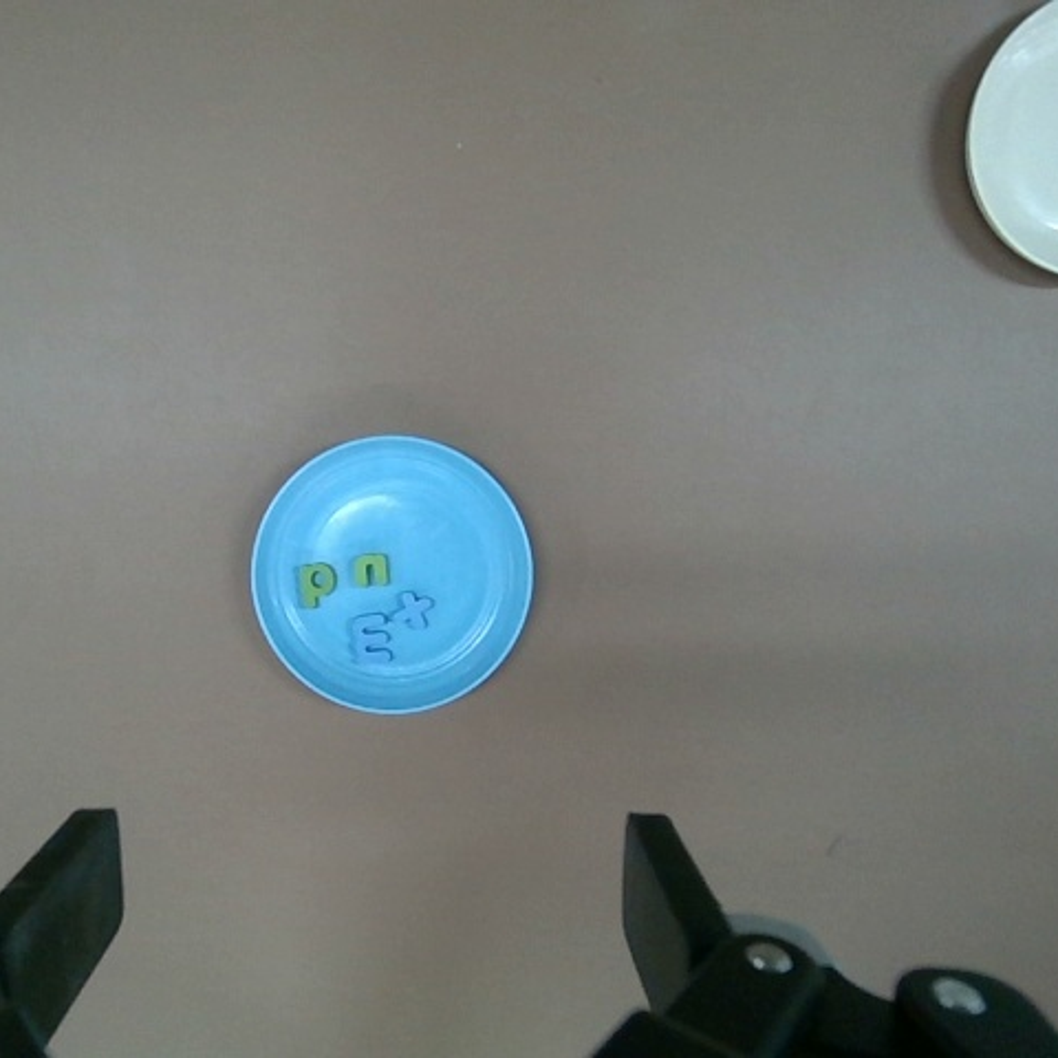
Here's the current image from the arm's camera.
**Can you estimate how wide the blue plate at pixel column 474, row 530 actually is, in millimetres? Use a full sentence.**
The real-world width of the blue plate at pixel column 474, row 530 is close to 202 mm.

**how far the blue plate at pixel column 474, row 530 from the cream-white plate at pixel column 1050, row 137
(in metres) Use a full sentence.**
Measured point to point, the blue plate at pixel column 474, row 530 and the cream-white plate at pixel column 1050, row 137 are 0.509 m apart.

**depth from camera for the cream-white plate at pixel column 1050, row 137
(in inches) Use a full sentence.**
The cream-white plate at pixel column 1050, row 137 sits 24.4 in from the camera.

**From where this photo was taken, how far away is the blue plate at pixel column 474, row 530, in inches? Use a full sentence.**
From where the picture was taken, the blue plate at pixel column 474, row 530 is about 24.7 in away.

